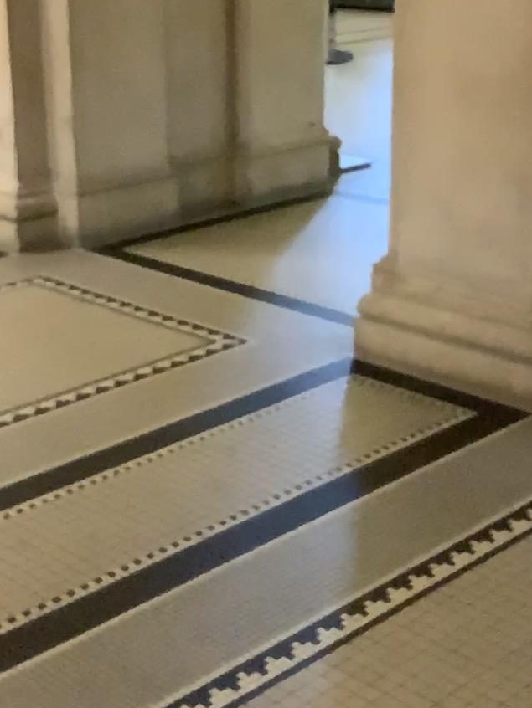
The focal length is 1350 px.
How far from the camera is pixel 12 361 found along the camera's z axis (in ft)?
14.6

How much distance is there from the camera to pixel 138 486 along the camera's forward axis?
11.7 feet

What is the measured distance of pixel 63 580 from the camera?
309cm

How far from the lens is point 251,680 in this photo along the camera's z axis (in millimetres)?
2693

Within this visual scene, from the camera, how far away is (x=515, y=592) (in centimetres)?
303

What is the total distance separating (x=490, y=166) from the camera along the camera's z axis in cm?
409

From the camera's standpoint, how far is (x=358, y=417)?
158 inches
